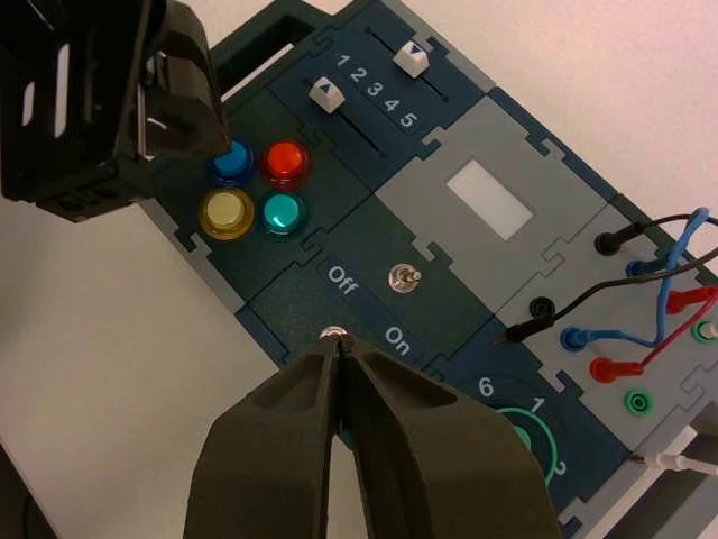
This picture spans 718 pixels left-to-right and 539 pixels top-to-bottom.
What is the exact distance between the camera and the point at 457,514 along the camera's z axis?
71 mm

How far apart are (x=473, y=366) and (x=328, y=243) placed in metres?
0.108

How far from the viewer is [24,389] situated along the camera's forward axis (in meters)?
0.327

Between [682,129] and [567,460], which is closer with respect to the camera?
[567,460]

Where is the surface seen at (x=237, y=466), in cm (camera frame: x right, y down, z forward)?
(-1.8, 2.9, 6.9)

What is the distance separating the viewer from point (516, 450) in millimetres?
75

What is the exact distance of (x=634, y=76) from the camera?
0.414 m

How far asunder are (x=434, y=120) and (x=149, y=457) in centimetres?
30.0

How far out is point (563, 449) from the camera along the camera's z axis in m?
0.265

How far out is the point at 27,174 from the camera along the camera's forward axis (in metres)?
0.146

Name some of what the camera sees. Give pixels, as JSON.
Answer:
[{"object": "blue button", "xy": [232, 163]}]

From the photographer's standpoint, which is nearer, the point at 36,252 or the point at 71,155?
the point at 71,155

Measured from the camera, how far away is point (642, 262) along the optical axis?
0.292m

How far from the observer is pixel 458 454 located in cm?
7.4

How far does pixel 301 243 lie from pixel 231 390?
13.0cm

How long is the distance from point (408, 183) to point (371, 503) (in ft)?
0.712

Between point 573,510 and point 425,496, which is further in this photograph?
point 573,510

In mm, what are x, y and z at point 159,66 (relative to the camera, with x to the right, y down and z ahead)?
(-79, -80, 180)
